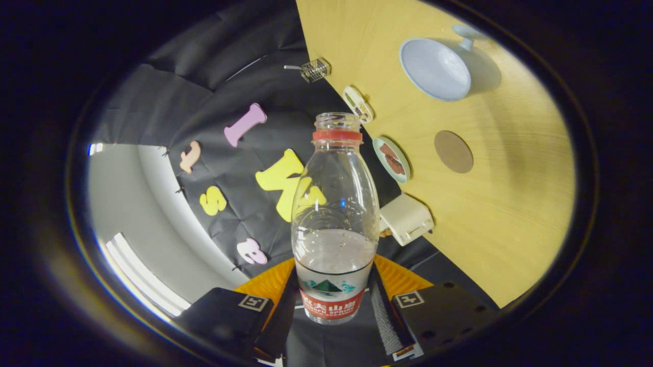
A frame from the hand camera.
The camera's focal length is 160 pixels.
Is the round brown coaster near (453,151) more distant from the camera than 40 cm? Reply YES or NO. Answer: NO
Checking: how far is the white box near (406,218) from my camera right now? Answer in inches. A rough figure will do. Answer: Looks like 21 in.
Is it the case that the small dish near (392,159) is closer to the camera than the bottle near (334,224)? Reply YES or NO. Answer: NO
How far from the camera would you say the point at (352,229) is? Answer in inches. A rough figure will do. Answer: Approximately 4 in.
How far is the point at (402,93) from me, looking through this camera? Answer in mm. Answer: Roughly 260 mm.
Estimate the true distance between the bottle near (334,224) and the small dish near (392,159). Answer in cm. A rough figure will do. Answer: 49 cm
